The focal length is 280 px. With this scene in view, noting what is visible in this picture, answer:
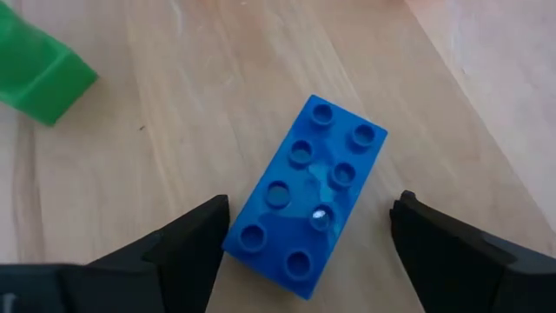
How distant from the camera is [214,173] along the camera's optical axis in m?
0.096

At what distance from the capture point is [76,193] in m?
0.092

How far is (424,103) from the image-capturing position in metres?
0.109

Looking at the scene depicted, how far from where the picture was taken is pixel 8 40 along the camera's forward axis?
91mm

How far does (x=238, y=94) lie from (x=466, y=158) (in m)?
0.087

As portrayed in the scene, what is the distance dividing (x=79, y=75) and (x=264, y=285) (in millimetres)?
102

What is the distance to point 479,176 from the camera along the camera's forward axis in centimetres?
10.1

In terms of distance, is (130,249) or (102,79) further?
(102,79)

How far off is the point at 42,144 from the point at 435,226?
5.03 inches

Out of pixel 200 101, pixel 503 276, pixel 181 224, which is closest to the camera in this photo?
pixel 503 276

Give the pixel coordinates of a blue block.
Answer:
(306,196)

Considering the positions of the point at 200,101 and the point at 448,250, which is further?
the point at 200,101

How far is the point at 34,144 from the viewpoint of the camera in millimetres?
95

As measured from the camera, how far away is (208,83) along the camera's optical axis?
0.106 m

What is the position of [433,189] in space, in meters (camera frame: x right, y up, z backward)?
(0.054, -0.011, -0.099)

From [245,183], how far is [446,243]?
0.200 ft

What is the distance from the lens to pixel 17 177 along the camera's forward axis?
92mm

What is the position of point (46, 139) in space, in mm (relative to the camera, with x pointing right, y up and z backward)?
(-81, 6, -96)
